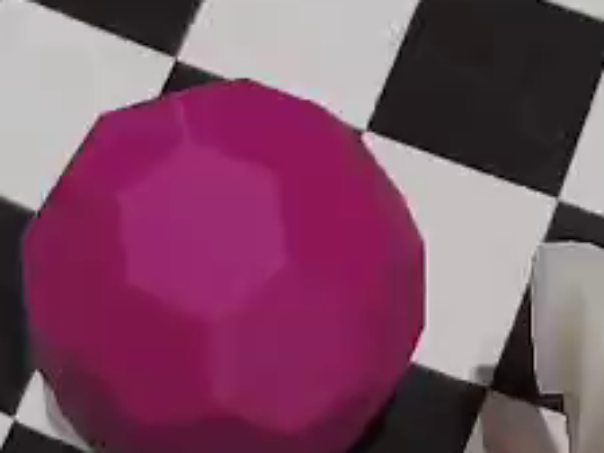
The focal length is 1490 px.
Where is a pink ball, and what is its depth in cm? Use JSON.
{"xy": [225, 254], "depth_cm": 10.8}
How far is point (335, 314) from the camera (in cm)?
11.0
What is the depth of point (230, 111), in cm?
11.6
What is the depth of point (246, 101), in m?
0.119
